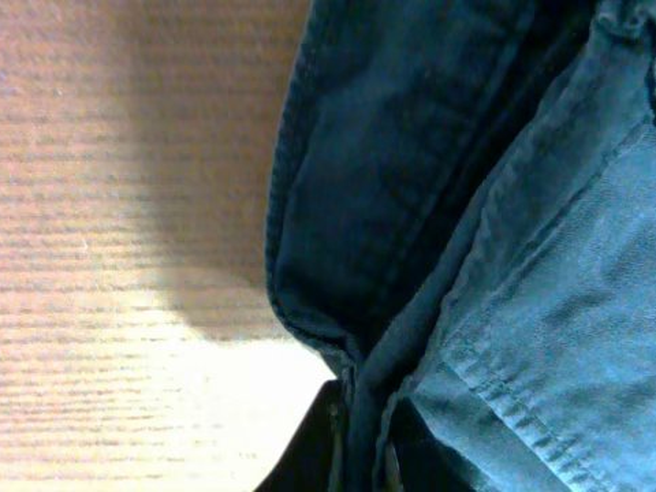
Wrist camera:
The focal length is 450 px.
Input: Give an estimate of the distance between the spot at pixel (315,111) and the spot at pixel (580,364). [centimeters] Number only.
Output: 9.5
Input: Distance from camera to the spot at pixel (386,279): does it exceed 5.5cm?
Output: yes
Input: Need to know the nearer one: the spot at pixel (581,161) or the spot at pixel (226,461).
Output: spot at pixel (581,161)
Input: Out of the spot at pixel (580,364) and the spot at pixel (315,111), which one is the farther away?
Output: spot at pixel (580,364)
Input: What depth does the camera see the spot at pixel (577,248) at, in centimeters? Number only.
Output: 10.3
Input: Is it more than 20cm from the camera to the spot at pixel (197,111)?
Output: no
